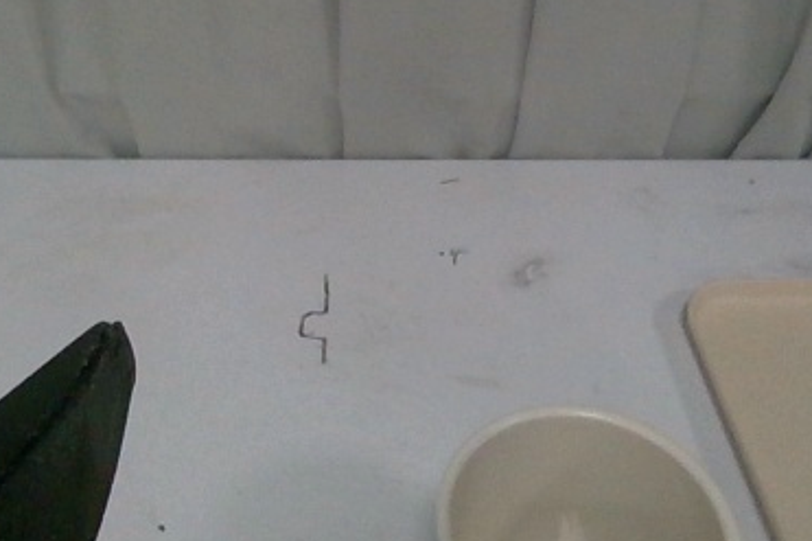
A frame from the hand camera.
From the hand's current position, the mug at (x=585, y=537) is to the right.
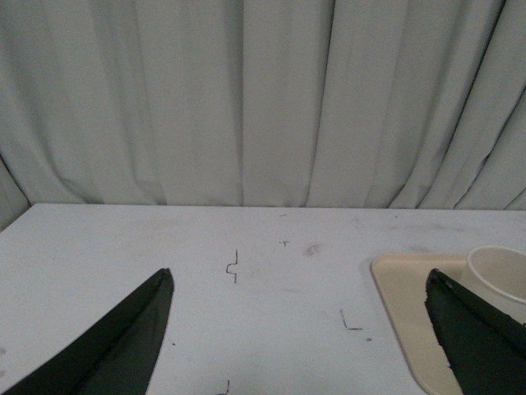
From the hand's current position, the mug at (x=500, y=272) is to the right.
